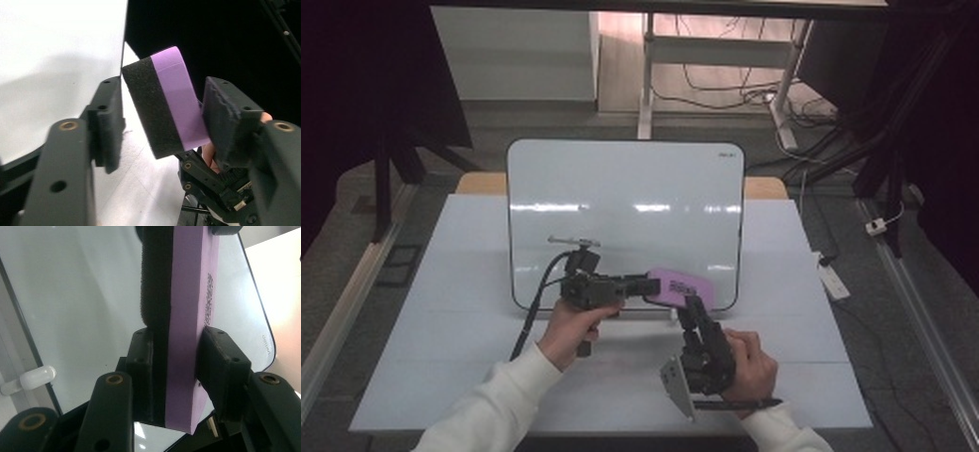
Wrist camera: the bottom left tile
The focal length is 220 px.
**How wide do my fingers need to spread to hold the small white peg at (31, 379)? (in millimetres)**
13 millimetres.

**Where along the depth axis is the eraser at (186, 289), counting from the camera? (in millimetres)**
87 millimetres.

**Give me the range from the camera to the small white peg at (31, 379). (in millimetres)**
148 millimetres.

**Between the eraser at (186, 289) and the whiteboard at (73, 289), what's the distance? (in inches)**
4.9 inches.

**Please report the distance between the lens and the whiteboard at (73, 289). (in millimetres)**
179 millimetres.

